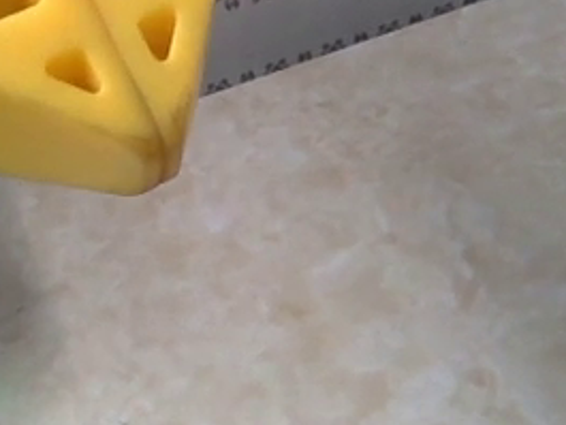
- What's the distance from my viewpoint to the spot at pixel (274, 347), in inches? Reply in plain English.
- Along the camera's viewing axis, the spot at pixel (274, 347) is 19.2 inches out.
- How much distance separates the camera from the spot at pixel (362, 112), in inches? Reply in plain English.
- The camera sees the spot at pixel (362, 112) at a depth of 26.0 inches.
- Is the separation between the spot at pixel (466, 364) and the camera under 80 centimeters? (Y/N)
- Y
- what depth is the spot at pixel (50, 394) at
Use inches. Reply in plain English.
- The spot at pixel (50, 394) appears at a camera distance of 19.1 inches.
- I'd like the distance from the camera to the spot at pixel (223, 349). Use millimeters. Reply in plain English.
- The spot at pixel (223, 349) lies at roughly 494 millimeters from the camera.
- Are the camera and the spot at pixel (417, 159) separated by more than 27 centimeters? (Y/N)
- Y
